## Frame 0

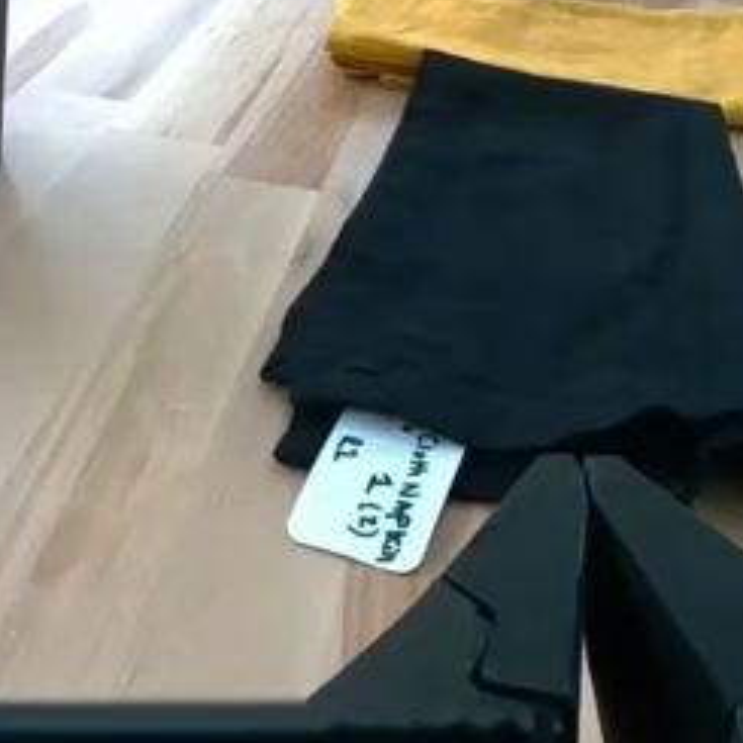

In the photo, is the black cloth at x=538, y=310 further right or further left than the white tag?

Right

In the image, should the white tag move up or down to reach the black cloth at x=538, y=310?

Up

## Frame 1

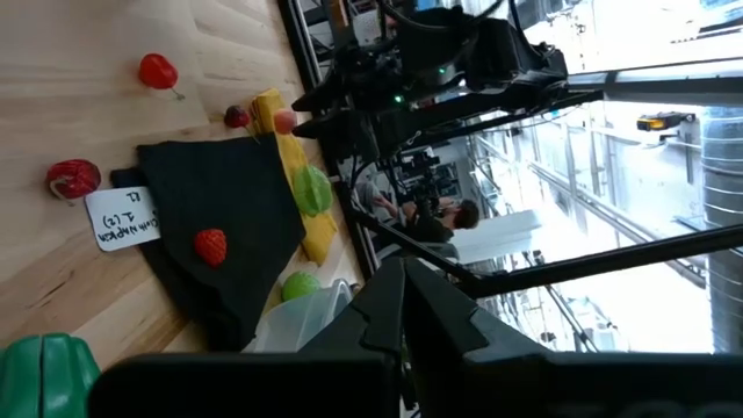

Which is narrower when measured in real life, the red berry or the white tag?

The red berry

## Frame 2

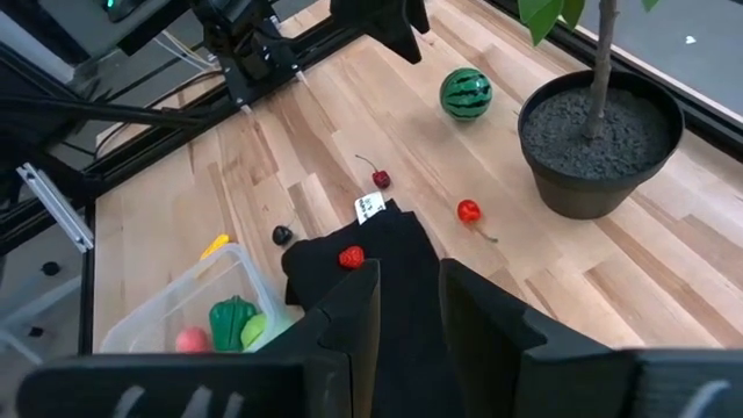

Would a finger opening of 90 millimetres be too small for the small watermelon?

No

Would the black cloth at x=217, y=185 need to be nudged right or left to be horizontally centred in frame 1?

Right

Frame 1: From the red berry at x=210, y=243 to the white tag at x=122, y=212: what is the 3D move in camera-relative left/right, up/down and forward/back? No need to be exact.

31 millimetres left, 23 millimetres up, 54 millimetres back

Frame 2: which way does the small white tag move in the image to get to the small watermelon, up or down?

Up

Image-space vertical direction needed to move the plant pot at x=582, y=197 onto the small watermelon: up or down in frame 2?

Up

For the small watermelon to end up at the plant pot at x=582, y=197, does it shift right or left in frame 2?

Right

